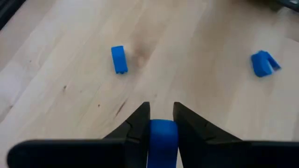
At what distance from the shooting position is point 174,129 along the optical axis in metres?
0.084

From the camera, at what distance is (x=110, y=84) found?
22.5cm

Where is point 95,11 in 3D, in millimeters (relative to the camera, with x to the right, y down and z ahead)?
(-90, -122, 254)

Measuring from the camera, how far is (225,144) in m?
0.046

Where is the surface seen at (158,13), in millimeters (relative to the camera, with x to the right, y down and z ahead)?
(15, -120, 257)

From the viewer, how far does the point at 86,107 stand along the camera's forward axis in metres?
0.216

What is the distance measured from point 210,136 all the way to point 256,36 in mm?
268

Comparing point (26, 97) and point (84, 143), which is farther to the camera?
point (26, 97)

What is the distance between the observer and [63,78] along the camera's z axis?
225 millimetres

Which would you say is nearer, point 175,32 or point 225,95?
point 225,95

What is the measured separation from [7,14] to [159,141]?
0.324 meters

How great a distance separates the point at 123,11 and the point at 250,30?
219mm

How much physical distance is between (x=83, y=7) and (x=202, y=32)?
20.6cm

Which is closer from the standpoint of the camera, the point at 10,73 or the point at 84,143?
the point at 84,143

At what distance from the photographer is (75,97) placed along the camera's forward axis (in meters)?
0.219

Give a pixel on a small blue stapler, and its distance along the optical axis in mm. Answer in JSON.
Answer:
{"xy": [163, 134], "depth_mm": 81}

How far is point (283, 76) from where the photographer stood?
0.777 ft

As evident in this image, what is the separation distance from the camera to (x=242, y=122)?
0.716ft
